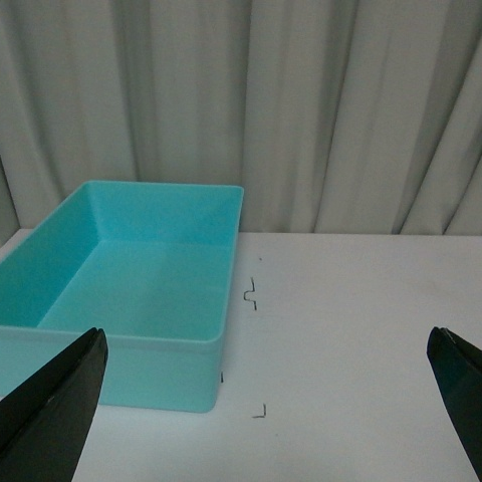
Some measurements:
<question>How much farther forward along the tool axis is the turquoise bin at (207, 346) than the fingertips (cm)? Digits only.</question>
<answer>15.1</answer>
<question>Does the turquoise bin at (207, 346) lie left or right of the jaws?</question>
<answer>left</answer>
